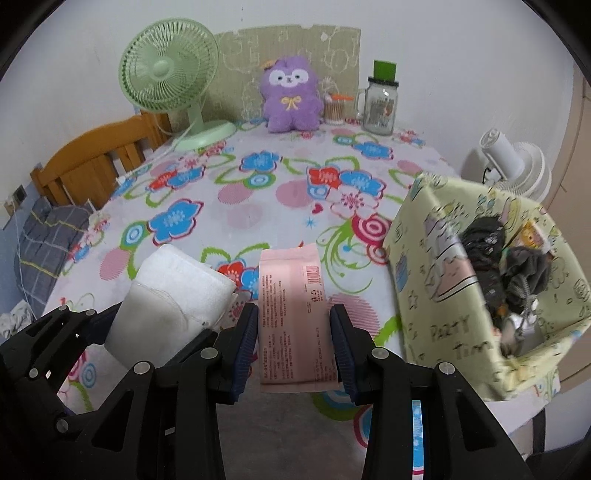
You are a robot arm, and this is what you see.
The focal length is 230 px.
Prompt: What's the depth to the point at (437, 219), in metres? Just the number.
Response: 0.118

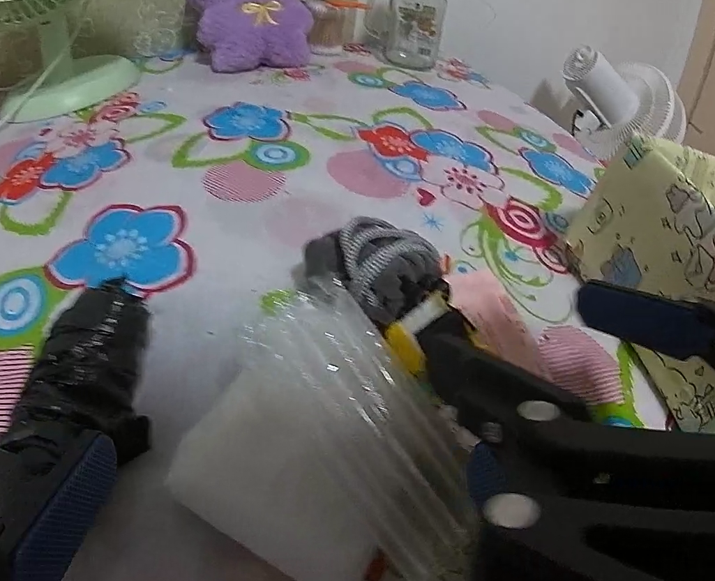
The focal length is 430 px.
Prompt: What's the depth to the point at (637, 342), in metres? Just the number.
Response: 0.133

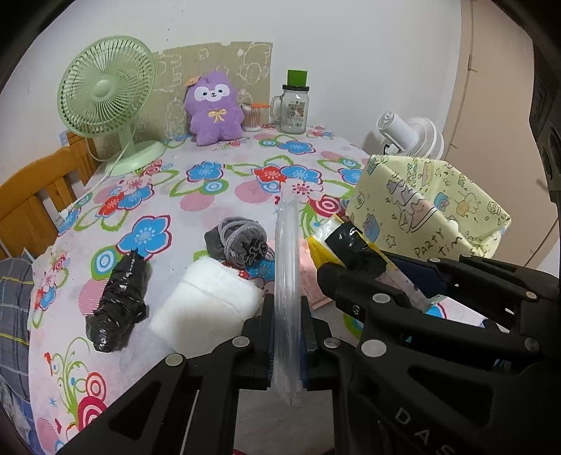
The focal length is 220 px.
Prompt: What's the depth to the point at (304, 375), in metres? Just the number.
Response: 0.068

